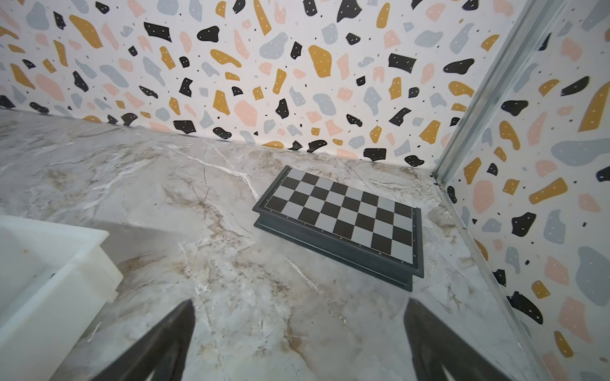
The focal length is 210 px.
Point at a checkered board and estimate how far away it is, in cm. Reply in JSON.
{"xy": [369, 224], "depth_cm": 32.4}
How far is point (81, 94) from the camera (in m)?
0.535
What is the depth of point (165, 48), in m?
0.454
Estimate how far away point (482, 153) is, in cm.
44.1
